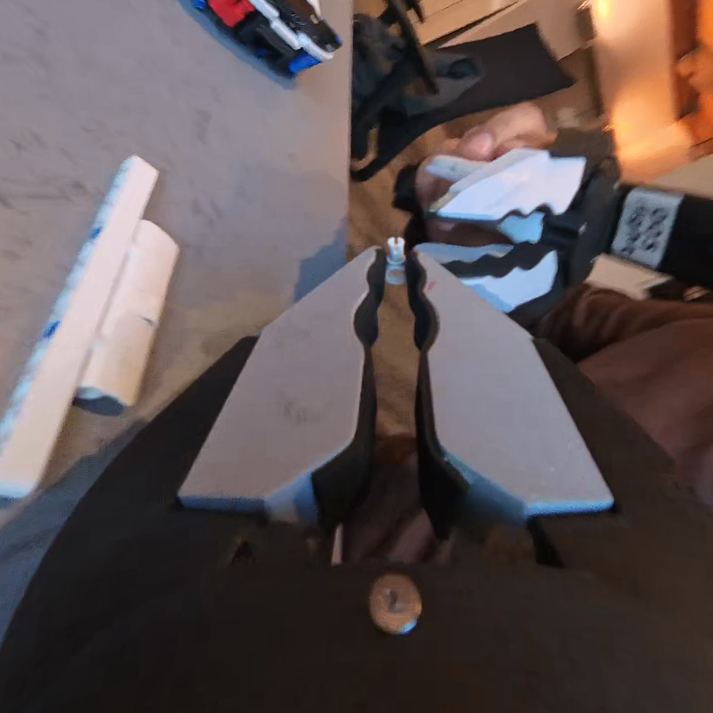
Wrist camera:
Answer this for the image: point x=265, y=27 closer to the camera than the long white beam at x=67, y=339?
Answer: No.
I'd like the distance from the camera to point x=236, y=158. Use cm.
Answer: 20.1
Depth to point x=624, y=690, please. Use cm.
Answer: 4.6
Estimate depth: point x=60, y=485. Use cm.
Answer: 10.9
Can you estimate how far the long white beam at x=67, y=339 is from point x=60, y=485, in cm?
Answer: 3.2
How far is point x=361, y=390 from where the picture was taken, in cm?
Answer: 8.4
